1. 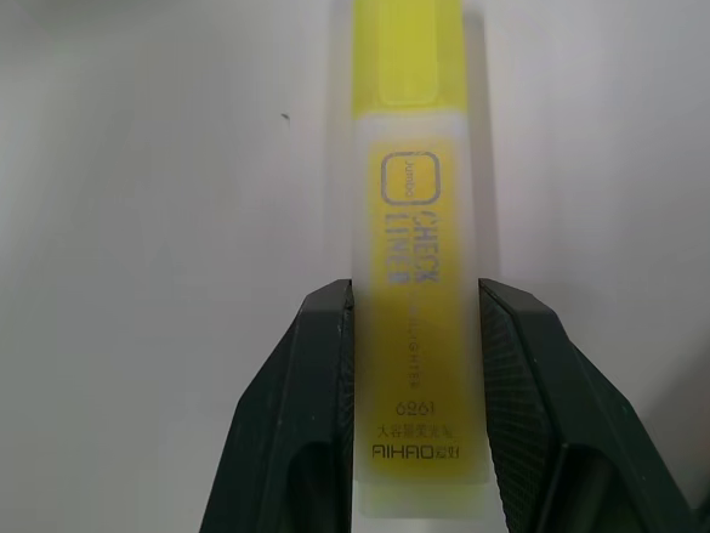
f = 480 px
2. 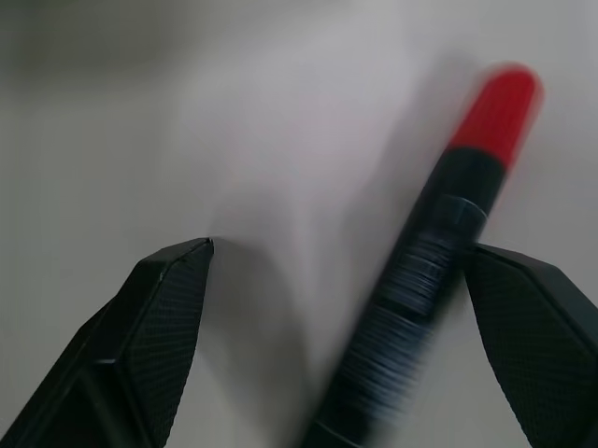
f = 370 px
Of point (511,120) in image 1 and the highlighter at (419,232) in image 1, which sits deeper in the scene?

point (511,120) in image 1

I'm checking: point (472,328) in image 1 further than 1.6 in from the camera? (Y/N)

Y

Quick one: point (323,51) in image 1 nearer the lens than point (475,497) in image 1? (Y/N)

N

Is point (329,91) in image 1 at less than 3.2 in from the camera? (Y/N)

N

